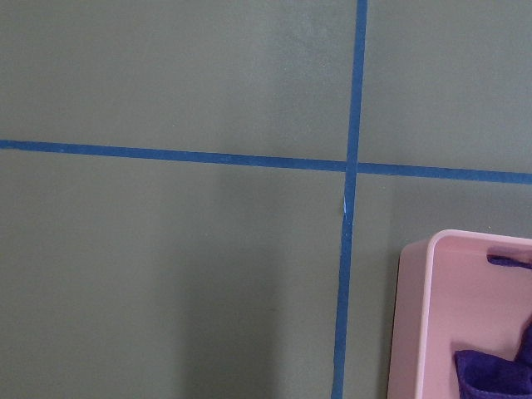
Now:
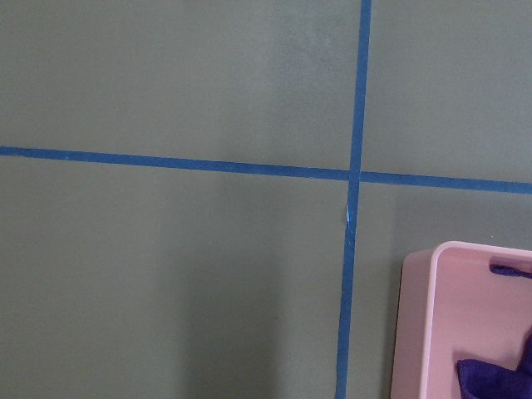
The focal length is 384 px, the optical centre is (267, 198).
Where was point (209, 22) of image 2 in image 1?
[205, 12]
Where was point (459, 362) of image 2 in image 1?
[457, 352]
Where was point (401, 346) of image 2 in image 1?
[398, 337]
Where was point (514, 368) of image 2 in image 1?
[512, 359]
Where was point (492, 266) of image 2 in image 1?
[490, 256]
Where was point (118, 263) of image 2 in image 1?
[114, 257]
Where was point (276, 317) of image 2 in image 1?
[273, 310]
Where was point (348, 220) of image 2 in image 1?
[345, 212]
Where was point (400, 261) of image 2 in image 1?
[397, 252]
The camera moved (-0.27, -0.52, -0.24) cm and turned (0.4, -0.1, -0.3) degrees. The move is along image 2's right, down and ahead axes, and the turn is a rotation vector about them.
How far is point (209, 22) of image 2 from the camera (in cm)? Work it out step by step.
Same point in image 1: (205, 12)
Lens distortion: small
Corrected for the turn = (205, 12) rotated by (-0.4, 0.1, 0.3) degrees = (207, 15)
Shift in y = 15 - 22 = -7 px, too small to triangulate
Estimated depth ≈ 39.6 cm
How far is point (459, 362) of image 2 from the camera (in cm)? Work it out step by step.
Same point in image 1: (457, 352)
Lens distortion: small
Corrected for the turn = (457, 352) rotated by (-0.4, 0.1, 0.3) degrees = (458, 356)
Shift in y = 356 - 362 = -6 px, too small to triangulate
Estimated depth ≈ 33.2 cm
